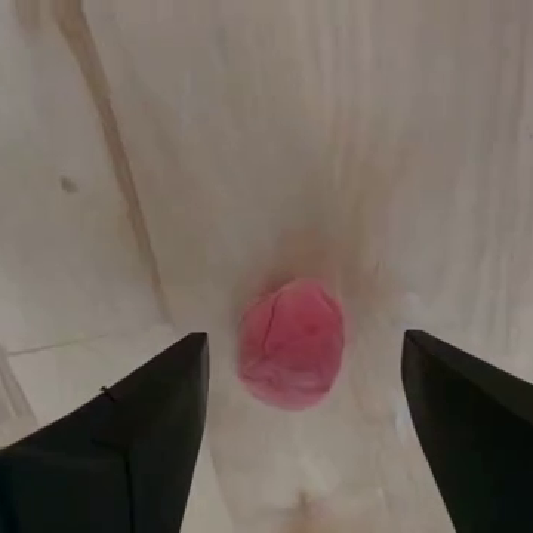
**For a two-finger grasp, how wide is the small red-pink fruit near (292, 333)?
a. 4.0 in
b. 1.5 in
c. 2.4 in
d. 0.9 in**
d

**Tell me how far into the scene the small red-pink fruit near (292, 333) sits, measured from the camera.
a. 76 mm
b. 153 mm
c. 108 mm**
c

